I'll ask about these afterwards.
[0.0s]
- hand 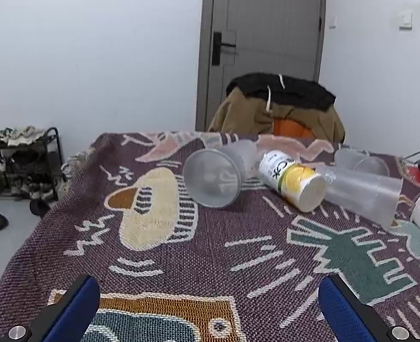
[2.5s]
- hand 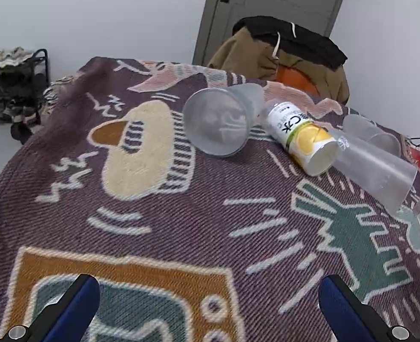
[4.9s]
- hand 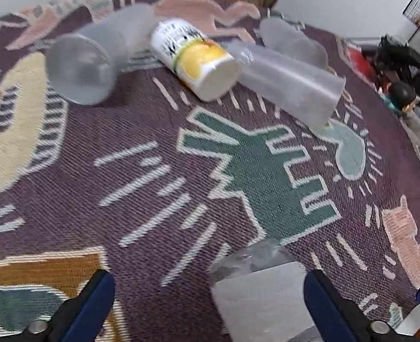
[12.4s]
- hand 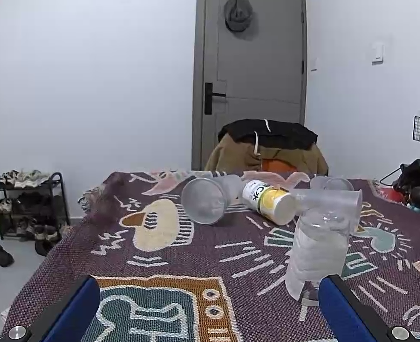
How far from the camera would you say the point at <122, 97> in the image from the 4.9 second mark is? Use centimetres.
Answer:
28.7 cm
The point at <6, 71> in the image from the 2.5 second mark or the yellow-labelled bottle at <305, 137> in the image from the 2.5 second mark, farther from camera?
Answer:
The point at <6, 71> in the image from the 2.5 second mark
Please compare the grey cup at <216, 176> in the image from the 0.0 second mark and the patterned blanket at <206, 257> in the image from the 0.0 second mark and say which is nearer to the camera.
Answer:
The patterned blanket
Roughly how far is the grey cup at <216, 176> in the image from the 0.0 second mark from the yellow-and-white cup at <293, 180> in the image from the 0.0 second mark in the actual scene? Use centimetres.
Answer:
11.7 cm
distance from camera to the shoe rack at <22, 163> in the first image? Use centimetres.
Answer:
157.0 cm
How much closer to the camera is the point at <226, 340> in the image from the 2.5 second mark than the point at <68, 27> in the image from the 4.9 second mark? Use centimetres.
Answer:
17.2 cm
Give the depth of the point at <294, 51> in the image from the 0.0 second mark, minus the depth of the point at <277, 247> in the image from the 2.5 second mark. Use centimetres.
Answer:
147.9 cm
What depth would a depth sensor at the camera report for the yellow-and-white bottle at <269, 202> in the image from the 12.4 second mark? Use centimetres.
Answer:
48.9 cm
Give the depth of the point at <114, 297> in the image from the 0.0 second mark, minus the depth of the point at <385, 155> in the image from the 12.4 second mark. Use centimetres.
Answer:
-91.9 cm
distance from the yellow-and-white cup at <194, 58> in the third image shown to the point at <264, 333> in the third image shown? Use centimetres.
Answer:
26.9 cm
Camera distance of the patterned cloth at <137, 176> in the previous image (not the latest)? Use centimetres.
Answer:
23.8 cm
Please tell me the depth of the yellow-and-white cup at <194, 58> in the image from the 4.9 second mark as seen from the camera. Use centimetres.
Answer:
27.4 cm
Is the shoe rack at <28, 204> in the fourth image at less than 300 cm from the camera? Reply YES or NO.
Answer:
YES
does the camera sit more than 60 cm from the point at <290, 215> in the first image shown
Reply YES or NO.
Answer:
NO
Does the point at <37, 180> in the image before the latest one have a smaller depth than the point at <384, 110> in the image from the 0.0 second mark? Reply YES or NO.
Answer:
YES
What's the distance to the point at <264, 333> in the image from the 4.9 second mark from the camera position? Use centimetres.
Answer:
13.9 cm
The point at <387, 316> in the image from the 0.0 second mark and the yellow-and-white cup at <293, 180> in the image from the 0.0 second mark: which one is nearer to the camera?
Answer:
The point at <387, 316> in the image from the 0.0 second mark
